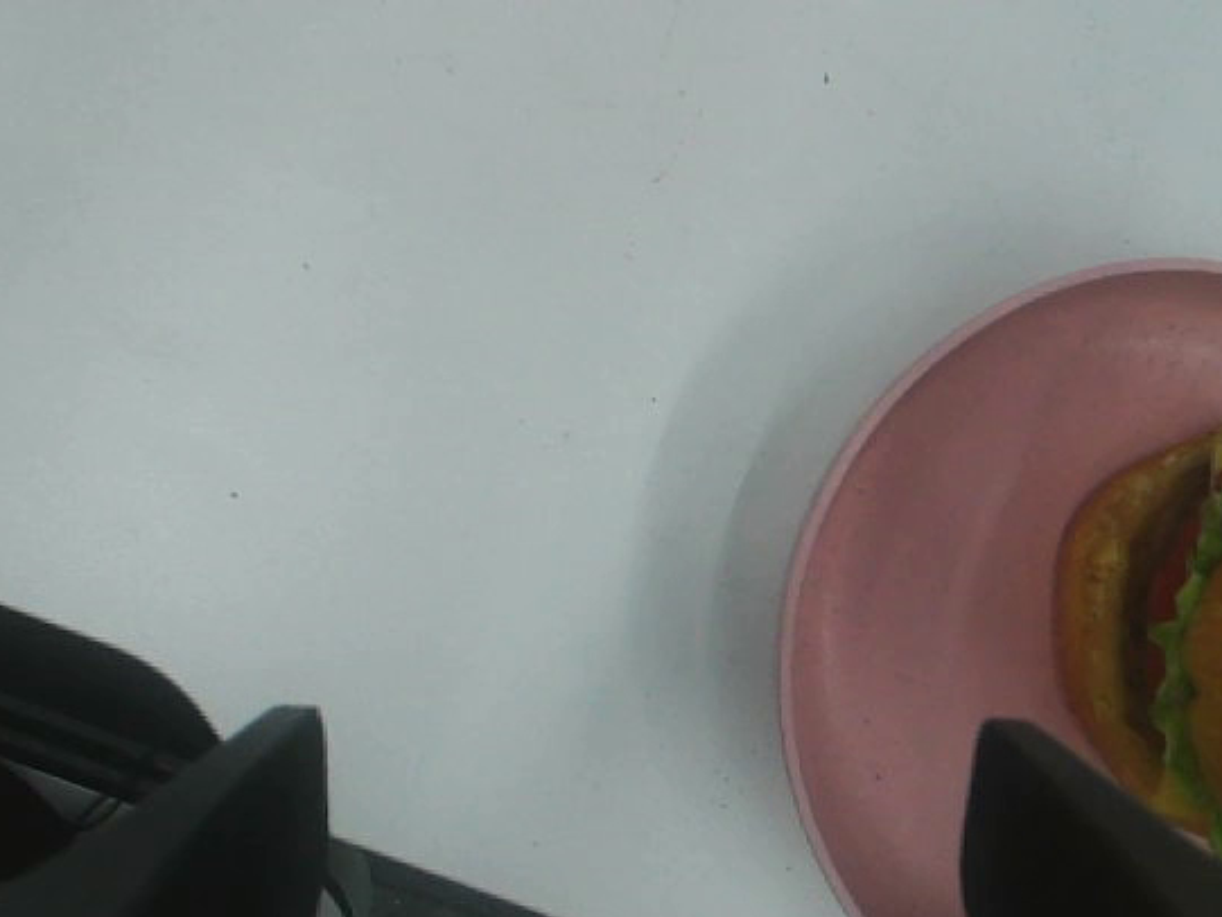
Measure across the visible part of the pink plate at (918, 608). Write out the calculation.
Actual size ~ 18.2 cm
Opposite edges: (838, 893), (1210, 262)
Size in pixels = sqrt((1210 - 838)**2 + (893 - 262)**2) = 732 px
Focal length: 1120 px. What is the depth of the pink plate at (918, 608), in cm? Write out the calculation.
Depth = focal length * actual size / size in pixels = 1120 * 18.2 / 732 = 27.8 cm
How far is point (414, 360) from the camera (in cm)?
28.4
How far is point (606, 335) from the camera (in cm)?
29.1
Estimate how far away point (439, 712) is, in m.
0.283
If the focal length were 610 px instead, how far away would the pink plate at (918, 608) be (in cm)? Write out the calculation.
Depth = focal length * actual size / size in pixels = 610 * 18.2 / 732 = 15.2 cm
